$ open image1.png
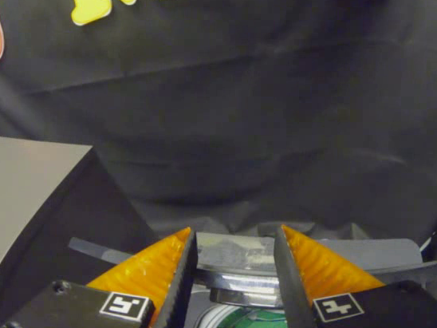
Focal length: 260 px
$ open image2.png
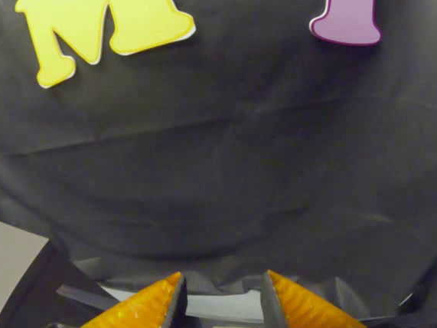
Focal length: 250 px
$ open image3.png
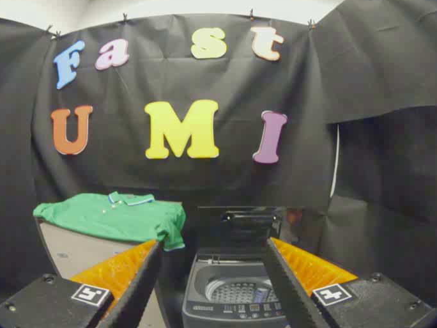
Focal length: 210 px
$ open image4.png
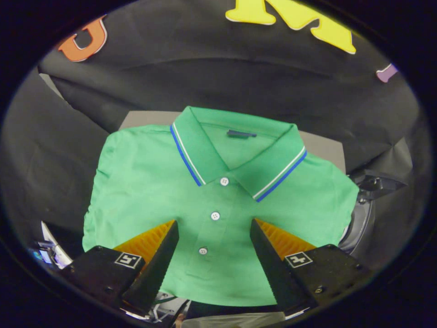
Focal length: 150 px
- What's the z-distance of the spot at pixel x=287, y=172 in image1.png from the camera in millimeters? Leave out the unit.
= 732
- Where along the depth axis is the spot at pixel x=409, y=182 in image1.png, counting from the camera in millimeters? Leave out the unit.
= 566
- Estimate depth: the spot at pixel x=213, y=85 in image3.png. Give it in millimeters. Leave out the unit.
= 974
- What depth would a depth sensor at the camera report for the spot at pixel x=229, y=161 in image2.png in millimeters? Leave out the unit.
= 503
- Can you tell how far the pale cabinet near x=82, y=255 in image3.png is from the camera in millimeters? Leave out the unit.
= 385
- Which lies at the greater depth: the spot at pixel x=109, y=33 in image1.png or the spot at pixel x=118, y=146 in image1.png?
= spot at pixel x=118, y=146 in image1.png
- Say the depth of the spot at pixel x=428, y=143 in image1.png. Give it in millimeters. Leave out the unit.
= 470
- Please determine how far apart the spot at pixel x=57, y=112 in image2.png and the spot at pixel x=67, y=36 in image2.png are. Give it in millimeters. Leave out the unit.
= 208
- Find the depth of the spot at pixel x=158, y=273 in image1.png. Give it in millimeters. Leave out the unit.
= 105
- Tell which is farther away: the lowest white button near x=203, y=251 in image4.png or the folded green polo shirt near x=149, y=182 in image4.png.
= folded green polo shirt
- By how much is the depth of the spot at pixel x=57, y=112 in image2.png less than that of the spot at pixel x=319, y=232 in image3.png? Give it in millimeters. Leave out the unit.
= 559
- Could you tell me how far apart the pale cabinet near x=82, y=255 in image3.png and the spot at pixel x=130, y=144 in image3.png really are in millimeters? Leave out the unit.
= 746
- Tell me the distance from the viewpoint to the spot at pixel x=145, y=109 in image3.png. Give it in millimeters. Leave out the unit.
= 973
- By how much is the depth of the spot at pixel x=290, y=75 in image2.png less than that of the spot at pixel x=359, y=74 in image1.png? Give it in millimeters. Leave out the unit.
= 73
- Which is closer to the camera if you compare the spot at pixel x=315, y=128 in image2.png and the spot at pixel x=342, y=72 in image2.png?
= spot at pixel x=342, y=72 in image2.png
